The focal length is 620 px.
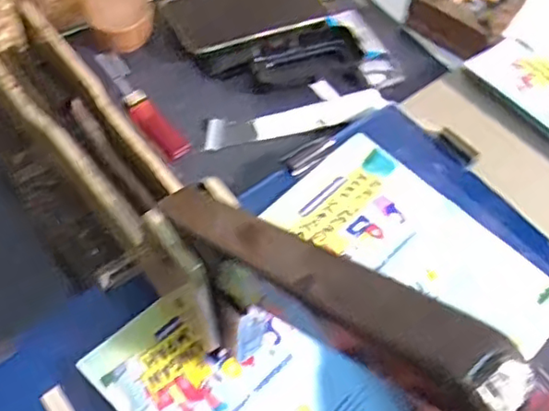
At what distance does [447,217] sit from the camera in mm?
515

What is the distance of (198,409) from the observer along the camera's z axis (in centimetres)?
40.1

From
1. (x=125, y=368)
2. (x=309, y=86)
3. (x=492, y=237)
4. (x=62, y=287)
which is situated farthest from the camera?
(x=309, y=86)

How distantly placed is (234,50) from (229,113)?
65mm

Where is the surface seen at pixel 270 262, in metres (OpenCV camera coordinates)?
(-0.002, 0.025, 0.268)

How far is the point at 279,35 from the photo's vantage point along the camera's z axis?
0.616m

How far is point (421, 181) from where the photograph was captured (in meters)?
0.533

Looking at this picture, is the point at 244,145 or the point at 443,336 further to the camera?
the point at 244,145

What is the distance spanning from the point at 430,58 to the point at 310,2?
140 mm

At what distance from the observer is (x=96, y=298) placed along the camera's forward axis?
1.494 feet

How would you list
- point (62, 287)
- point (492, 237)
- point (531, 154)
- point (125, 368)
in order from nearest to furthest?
point (125, 368) → point (62, 287) → point (492, 237) → point (531, 154)

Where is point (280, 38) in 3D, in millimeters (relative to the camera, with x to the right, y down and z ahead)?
(5, -167, 617)

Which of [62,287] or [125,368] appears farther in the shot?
[62,287]

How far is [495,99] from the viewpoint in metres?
0.588

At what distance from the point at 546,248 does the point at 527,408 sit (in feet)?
0.599

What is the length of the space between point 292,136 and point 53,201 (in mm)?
217

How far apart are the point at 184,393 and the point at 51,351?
0.101 m

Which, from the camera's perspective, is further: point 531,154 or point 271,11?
point 271,11

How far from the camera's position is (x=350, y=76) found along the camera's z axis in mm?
623

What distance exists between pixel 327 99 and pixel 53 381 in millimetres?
363

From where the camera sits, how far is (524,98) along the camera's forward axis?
583mm

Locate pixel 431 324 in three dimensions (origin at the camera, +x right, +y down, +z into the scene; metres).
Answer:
(0.052, 0.039, 0.205)

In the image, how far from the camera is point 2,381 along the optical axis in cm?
41.9
